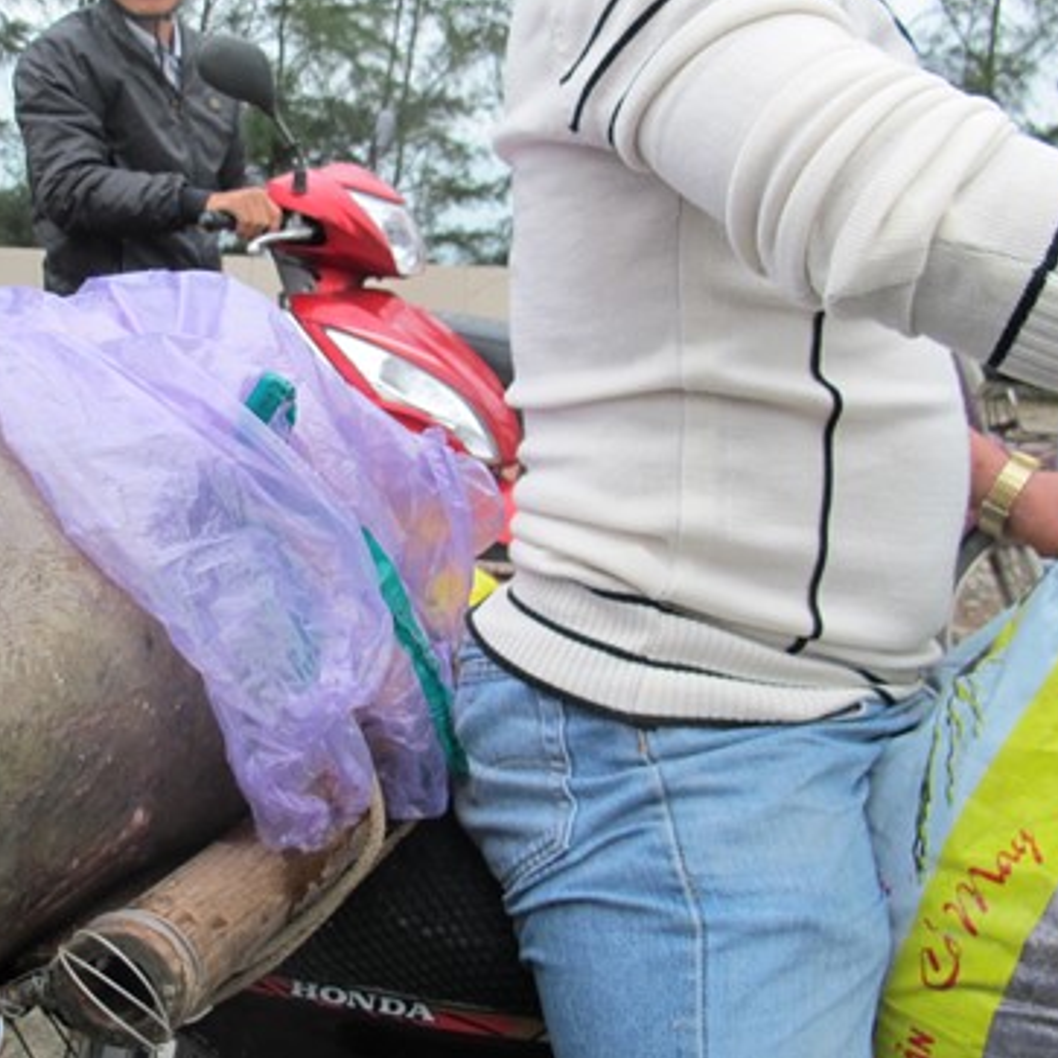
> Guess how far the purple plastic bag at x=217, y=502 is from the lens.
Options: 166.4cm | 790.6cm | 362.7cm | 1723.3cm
166.4cm
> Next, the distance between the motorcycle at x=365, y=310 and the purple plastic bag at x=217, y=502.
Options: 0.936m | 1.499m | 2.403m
2.403m
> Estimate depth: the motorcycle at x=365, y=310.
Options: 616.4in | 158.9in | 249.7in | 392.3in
158.9in
